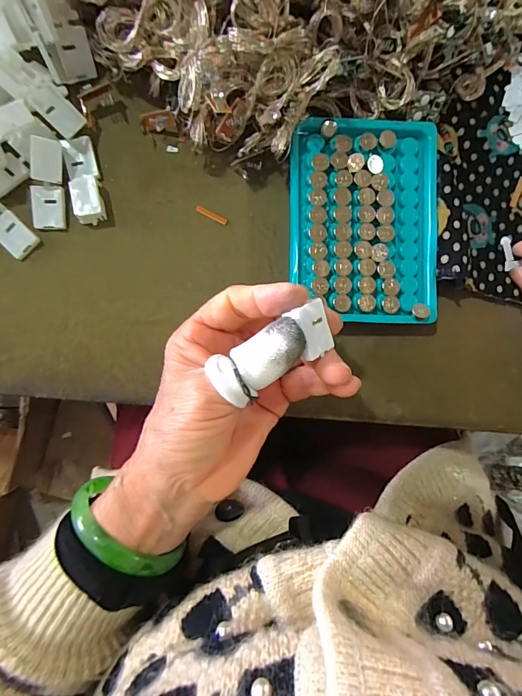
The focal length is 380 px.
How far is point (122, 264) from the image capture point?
0.254 metres

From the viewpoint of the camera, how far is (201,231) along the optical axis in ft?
0.844

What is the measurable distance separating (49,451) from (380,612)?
0.739 metres

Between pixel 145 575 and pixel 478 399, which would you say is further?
pixel 478 399

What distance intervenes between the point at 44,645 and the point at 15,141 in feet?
0.985

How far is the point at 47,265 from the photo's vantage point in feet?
0.822

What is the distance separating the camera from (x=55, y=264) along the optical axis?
25.2 cm

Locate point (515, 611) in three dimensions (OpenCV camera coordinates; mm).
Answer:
(136, 142, 206)

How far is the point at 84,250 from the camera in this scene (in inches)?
9.99

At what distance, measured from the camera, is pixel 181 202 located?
0.842ft

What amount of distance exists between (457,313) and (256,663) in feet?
0.775

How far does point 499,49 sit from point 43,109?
0.297 meters

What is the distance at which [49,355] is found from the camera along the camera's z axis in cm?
24.6

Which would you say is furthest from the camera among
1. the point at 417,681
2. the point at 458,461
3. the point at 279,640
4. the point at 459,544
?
the point at 458,461

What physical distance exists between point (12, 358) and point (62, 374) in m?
0.034

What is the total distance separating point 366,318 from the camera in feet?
0.822

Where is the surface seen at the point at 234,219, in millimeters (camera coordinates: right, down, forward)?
(-18, -87, 259)

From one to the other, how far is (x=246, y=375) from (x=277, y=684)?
4.75 inches

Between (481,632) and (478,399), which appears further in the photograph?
(478,399)

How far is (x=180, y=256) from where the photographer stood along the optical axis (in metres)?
0.257

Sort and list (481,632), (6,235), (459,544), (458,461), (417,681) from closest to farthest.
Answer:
(417,681), (481,632), (6,235), (459,544), (458,461)

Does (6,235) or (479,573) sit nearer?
(479,573)

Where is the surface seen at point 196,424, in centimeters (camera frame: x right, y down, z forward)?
(-3.0, 3.6, 18.0)
